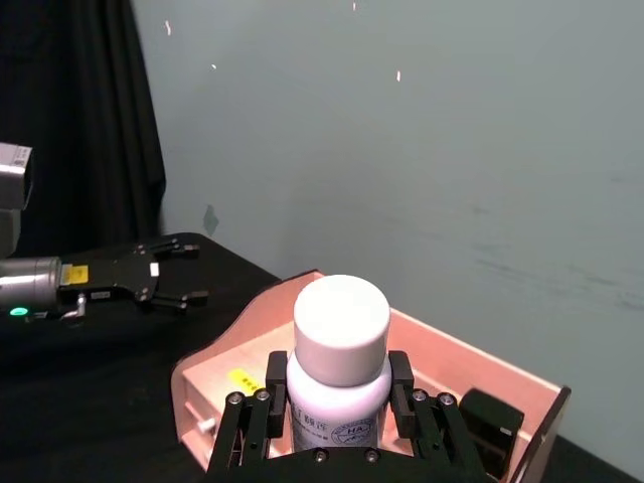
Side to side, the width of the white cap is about 31 millimeters.
